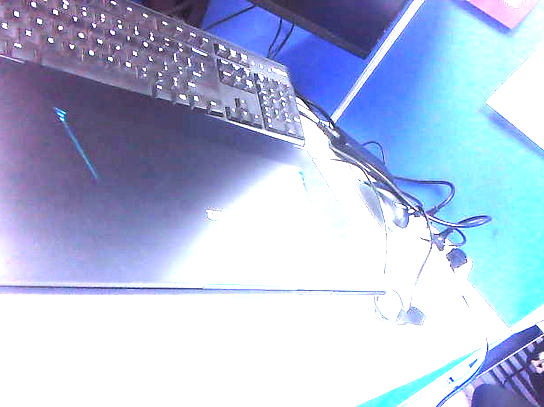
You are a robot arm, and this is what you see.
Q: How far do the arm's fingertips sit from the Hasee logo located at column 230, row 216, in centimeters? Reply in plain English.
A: I estimate 26.3 centimeters.
